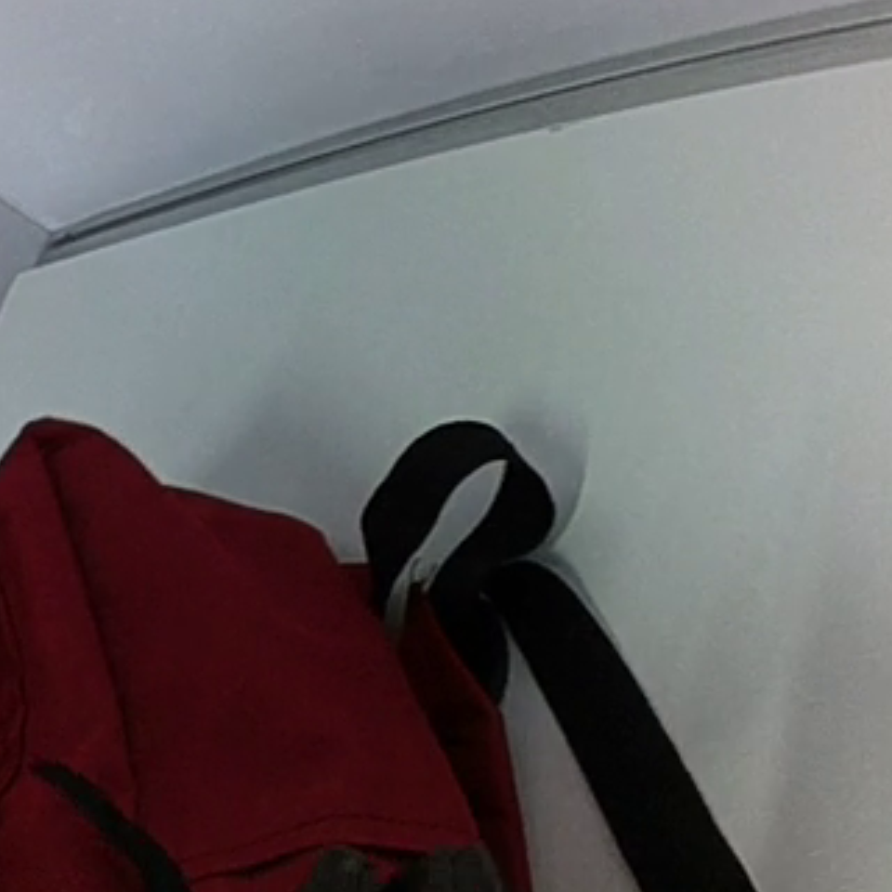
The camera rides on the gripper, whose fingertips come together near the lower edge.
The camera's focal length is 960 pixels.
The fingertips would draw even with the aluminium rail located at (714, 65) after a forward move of 29.3 cm.
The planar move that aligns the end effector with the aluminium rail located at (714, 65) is 11.1 cm to the right and 4.9 cm up.
